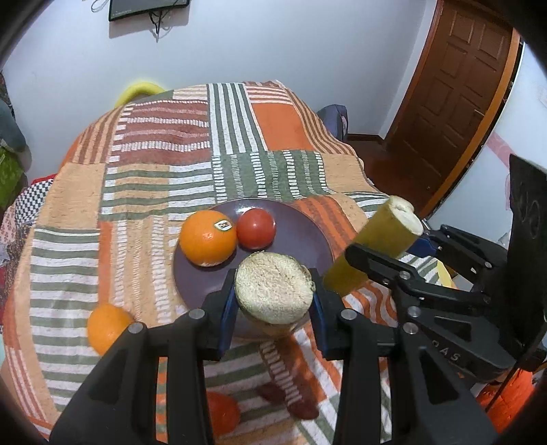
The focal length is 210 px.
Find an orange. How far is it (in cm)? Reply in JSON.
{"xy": [208, 238], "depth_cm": 21.2}
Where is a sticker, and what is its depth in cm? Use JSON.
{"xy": [223, 224], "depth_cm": 22.2}
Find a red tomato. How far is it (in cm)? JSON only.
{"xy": [255, 227], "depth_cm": 24.3}
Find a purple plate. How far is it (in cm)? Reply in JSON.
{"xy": [299, 238], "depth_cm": 27.8}
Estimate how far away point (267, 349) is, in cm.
19.2
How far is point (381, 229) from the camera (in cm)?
12.1
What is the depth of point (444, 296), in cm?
8.1
